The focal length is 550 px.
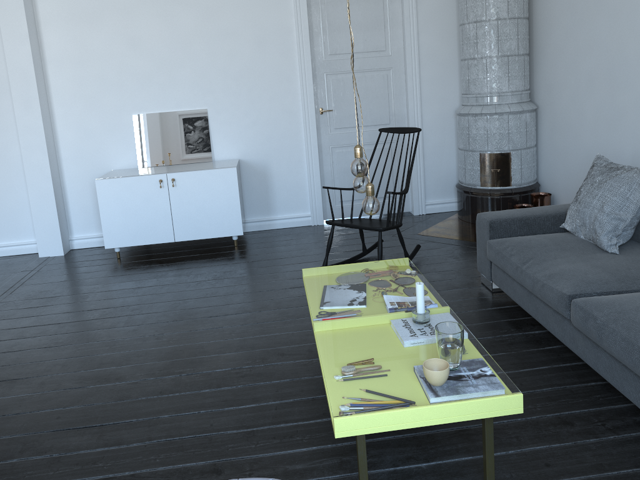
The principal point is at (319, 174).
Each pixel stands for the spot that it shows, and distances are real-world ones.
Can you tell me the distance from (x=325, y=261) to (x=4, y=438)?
7.40ft

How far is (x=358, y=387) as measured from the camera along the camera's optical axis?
384 inches

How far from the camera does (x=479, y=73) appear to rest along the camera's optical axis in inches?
193

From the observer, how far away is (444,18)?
534 cm

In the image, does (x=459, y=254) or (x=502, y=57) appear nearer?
(x=459, y=254)

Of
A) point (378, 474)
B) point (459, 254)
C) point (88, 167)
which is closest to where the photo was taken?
point (378, 474)

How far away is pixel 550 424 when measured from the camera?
7.19 feet

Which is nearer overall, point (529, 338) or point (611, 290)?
point (611, 290)

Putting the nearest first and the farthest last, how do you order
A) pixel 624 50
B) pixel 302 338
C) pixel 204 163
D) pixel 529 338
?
pixel 529 338 → pixel 302 338 → pixel 624 50 → pixel 204 163

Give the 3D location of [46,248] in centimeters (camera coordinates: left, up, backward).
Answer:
(253, -69, -510)

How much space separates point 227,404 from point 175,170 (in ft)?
18.2

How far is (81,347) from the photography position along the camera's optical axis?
3.19 metres

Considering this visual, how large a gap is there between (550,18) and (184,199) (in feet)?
11.5

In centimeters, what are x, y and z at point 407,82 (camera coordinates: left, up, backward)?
(-86, 90, -537)

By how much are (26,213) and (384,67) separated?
3.71 metres

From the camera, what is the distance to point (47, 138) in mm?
5002

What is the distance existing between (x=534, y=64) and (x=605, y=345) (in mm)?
3375

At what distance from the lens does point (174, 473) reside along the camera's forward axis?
208 cm

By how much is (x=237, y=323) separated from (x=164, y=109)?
2584mm

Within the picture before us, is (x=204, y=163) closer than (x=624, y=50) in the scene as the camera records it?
No

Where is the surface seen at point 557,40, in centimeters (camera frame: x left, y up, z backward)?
(-198, 112, -460)

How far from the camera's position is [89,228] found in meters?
5.31

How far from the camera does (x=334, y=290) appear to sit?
9.74 m
